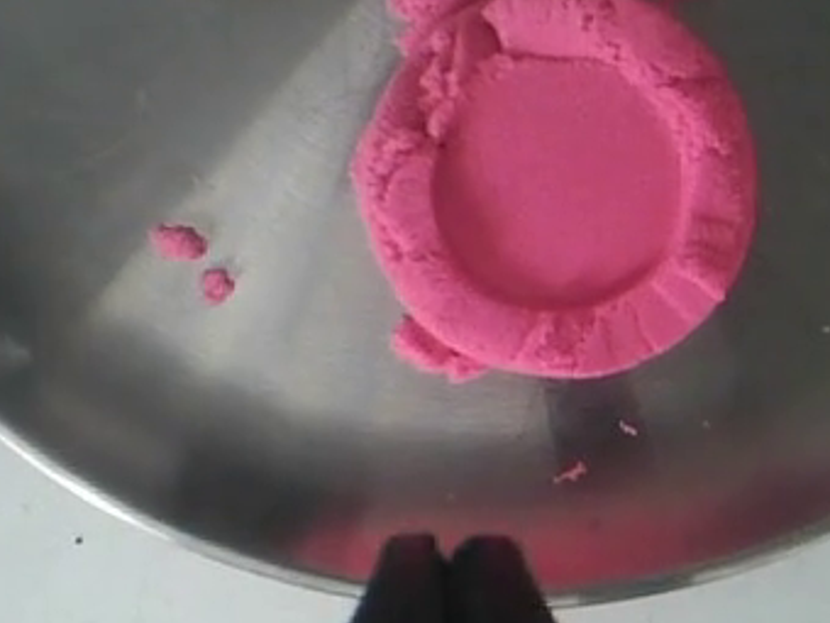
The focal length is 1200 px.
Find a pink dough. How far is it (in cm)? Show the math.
Pixel: (557, 157)
Opposite edges: (361, 138), (752, 224)
Apparent span = √((752 − 361)² + (224 − 138)²) = 400 px
Physical span ≈ 6.2 cm
Distance from the camera = focal length × physical span ÷ apparent span = 1200 × 6.2 ÷ 400 = 18.6 cm
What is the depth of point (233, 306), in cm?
21.8
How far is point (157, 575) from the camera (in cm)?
23.0
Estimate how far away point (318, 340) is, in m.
0.218
